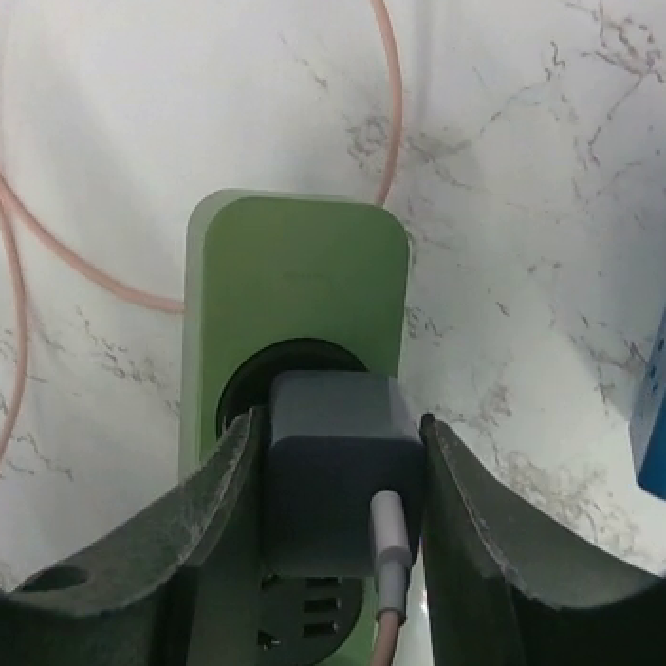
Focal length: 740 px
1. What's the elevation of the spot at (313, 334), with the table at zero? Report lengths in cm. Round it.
5 cm
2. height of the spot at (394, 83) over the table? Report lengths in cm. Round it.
0 cm
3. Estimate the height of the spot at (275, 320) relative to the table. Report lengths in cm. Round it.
6 cm
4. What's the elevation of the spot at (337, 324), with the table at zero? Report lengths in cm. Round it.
5 cm
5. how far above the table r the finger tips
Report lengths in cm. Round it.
6 cm
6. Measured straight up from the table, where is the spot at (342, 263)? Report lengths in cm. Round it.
5 cm
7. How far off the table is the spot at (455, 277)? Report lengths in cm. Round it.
0 cm
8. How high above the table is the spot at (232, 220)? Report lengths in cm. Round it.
6 cm
